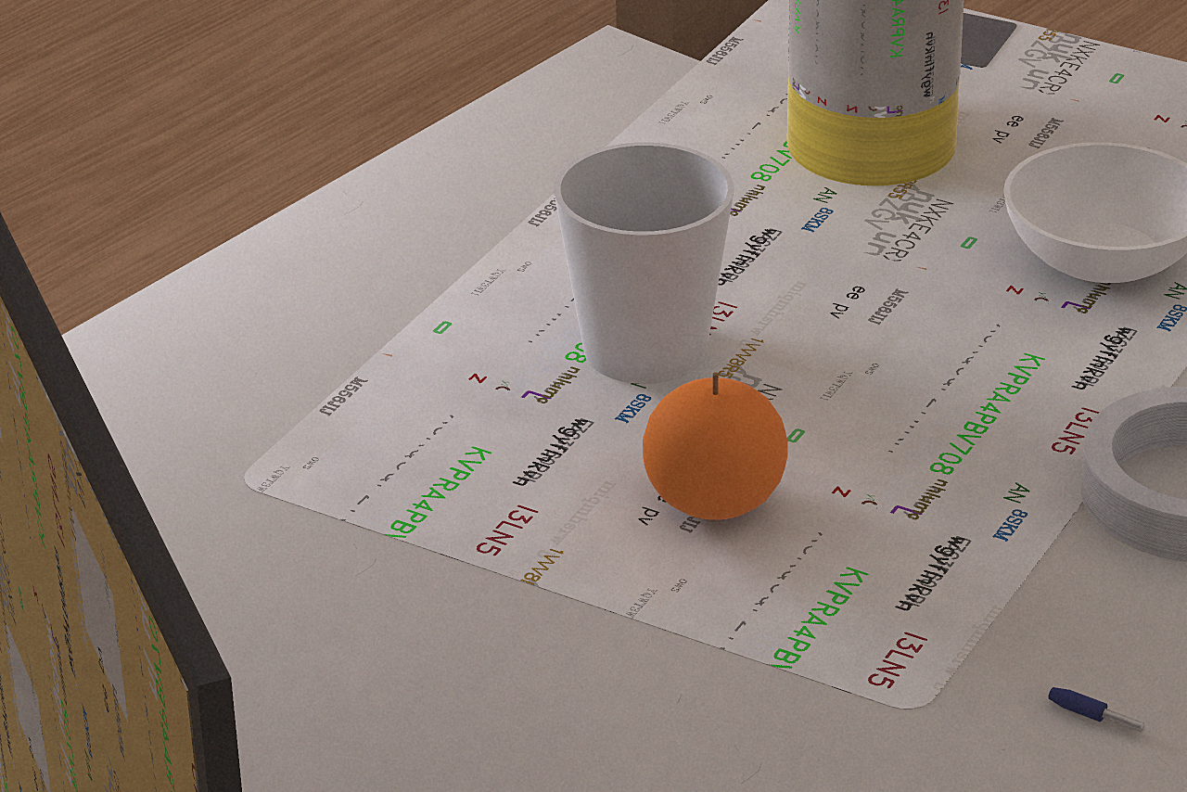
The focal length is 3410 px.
The plug near (1091, 708) sits 138 cm from the camera.
The bowl near (1101, 210) is at a depth of 170 cm.
Along the camera's viewing axis, the spot at pixel (661, 422) is 148 cm out.
